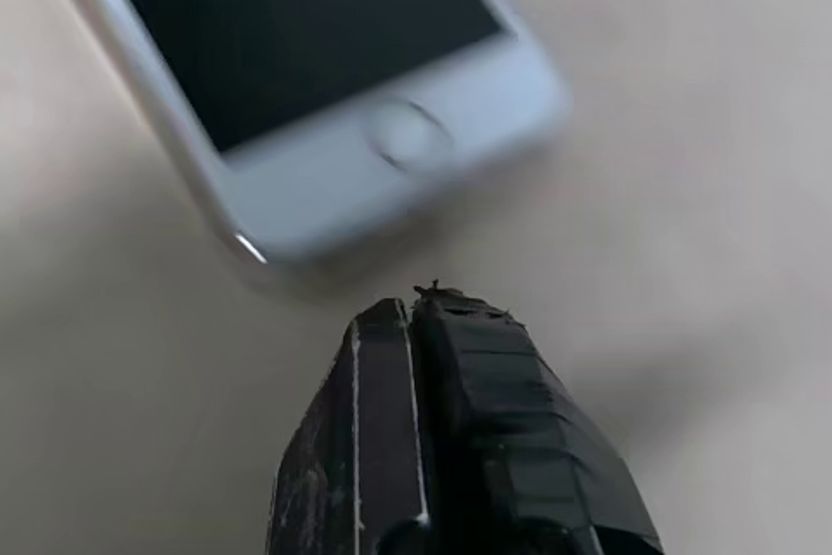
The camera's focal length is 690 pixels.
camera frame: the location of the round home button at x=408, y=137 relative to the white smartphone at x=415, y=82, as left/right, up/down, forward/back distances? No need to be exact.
0 cm left / 1 cm down / 0 cm back
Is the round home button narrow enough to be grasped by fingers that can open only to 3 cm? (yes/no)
Yes
